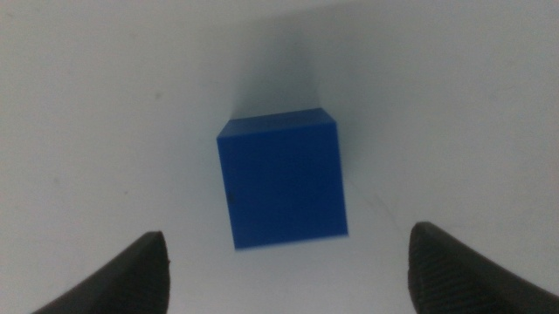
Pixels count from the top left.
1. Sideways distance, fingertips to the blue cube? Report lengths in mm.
4 left
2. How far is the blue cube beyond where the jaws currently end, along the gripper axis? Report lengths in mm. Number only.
48
